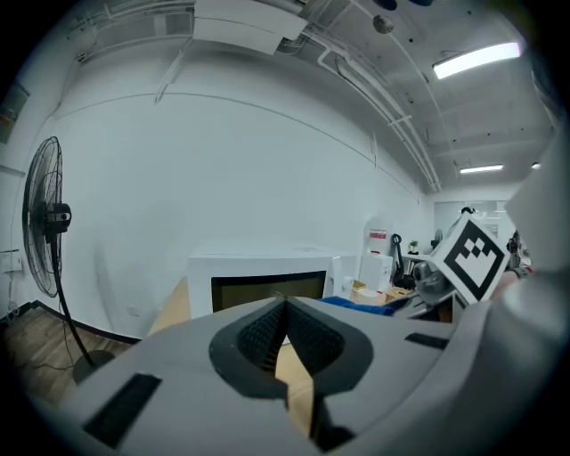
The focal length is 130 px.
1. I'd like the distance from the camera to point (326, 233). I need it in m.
Roughly 1.256 metres
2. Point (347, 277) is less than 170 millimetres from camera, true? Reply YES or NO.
NO
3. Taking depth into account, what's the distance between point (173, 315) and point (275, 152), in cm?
Roughly 120.0 centimetres
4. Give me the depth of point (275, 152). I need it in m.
Roughly 1.024 metres
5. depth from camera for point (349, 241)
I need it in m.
Roughly 1.413 metres
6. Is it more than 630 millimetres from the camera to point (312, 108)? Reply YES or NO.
YES
